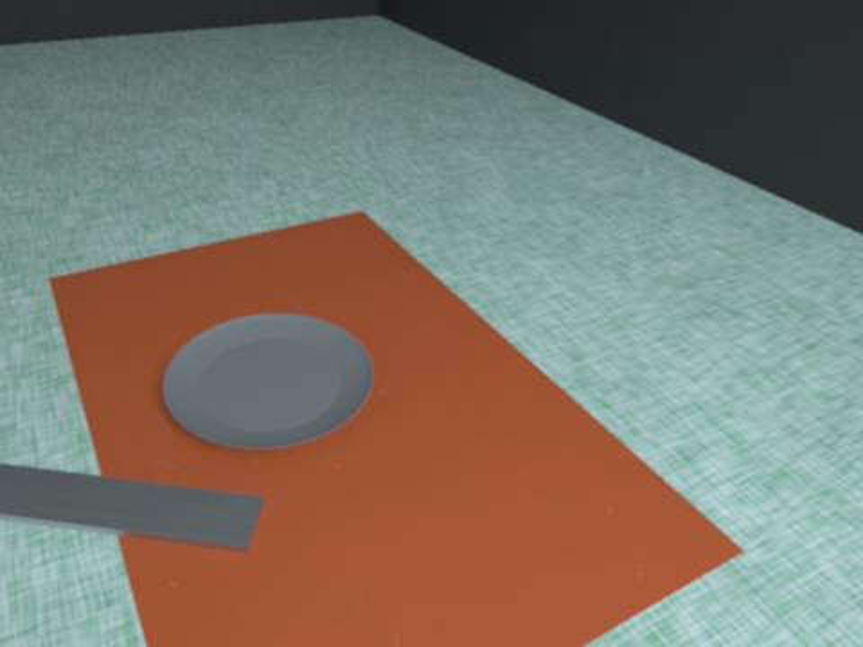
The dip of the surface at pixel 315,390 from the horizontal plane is 0°.
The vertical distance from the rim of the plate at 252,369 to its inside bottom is 0.8cm.
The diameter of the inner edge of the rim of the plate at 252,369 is 14.2cm.
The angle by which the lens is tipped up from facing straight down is 54°.
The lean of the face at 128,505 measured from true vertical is 90°.
